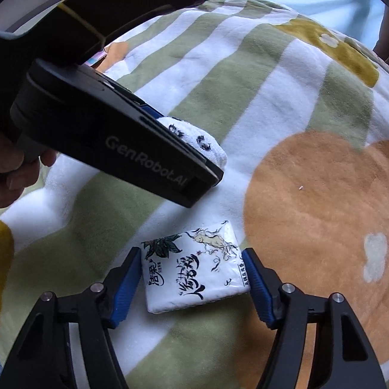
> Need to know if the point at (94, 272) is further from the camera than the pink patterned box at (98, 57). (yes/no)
No
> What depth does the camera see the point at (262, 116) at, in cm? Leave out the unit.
16.1
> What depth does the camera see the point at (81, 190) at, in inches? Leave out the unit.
5.8
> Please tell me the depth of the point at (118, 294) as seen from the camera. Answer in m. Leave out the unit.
0.071
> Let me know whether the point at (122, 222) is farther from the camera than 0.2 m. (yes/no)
No
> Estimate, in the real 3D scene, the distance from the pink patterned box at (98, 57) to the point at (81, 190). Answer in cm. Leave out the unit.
30.5
